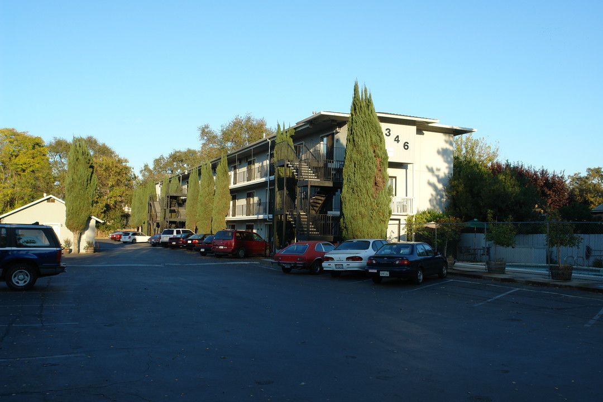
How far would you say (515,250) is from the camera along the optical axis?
25.6 metres

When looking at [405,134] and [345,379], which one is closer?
[345,379]

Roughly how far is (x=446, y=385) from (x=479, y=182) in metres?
28.5

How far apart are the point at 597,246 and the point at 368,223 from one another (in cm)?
1090

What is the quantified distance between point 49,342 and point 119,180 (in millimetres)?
70231

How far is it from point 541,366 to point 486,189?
25.6 meters

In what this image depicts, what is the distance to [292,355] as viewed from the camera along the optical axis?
7129 mm

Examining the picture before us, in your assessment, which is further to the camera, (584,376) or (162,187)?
(162,187)

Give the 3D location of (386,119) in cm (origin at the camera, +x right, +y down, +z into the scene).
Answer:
(547, -522, 3212)

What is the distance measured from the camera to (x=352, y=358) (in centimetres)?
704

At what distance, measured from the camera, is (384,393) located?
5.50 meters

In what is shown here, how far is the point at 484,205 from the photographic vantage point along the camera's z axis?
3111 cm

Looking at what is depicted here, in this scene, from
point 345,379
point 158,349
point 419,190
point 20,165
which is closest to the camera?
point 345,379

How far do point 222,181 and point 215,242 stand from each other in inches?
508

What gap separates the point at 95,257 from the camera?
105 ft

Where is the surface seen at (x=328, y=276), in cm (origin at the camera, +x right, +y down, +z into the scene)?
(110, 308, 2033)

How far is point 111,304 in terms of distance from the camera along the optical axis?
38.8 ft

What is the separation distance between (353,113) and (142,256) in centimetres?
1615

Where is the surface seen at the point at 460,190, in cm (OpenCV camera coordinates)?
(1064, -73, 3338)

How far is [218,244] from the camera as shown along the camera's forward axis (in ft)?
103

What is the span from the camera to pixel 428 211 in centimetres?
3319

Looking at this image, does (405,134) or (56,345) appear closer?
(56,345)

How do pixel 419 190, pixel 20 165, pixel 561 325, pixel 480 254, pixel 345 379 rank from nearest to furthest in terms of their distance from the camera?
pixel 345 379 < pixel 561 325 < pixel 480 254 < pixel 419 190 < pixel 20 165
